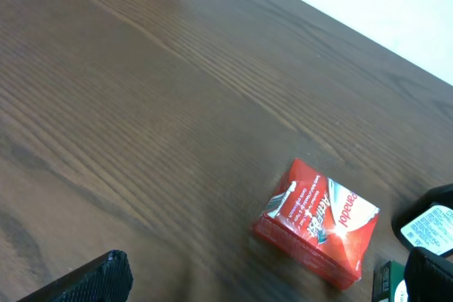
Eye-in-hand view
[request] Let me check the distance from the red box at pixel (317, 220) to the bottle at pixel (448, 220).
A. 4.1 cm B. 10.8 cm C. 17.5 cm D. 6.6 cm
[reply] B. 10.8 cm
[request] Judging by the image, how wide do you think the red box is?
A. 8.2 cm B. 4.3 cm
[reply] A. 8.2 cm
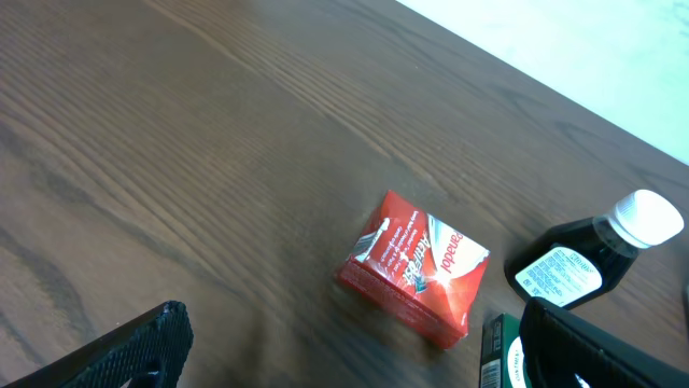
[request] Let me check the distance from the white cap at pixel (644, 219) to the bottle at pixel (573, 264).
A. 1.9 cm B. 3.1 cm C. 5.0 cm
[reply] C. 5.0 cm
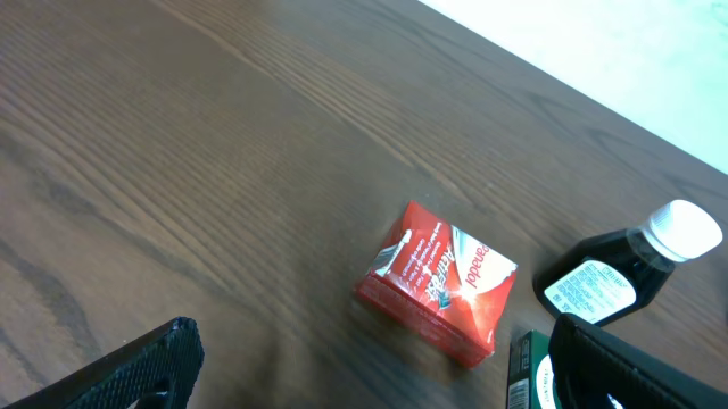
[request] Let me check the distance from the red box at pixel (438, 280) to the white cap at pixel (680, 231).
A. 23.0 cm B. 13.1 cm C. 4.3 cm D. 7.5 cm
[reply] B. 13.1 cm
